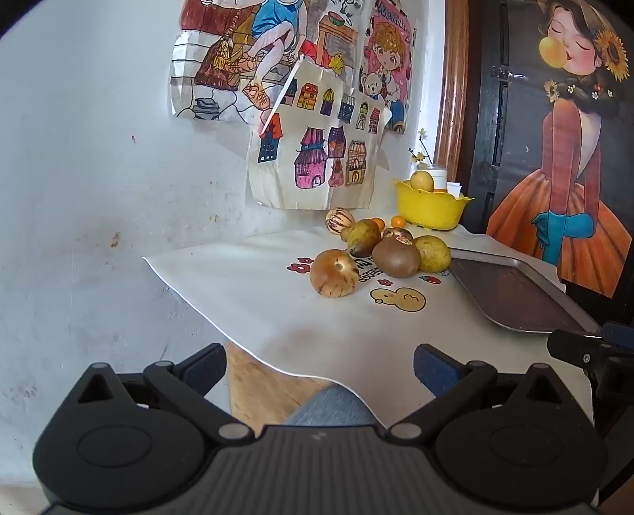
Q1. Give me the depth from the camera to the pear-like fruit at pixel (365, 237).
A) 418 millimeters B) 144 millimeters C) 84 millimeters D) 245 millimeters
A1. A)

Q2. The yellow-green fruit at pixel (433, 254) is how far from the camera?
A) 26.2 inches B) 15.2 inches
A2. B)

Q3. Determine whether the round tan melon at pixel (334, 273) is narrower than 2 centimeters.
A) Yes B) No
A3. B)

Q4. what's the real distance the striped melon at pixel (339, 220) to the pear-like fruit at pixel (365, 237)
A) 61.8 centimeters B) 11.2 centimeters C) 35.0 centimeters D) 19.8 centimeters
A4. B)

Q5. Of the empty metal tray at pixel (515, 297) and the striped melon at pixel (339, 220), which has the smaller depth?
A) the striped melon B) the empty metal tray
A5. B)

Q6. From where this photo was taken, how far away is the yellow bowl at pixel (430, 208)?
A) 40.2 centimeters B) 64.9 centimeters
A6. B)

